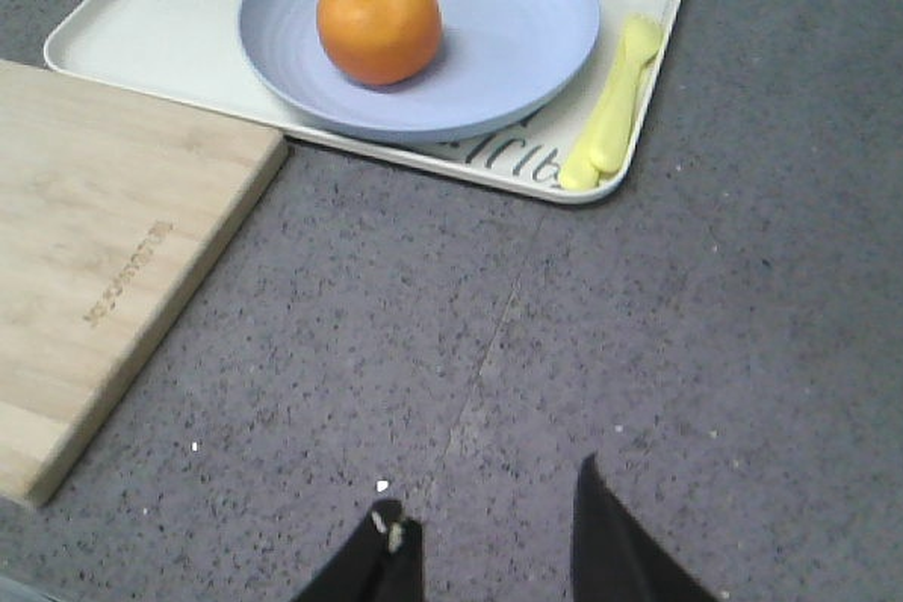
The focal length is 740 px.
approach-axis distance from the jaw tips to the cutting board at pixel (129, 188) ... 32 cm
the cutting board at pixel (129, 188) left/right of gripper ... left
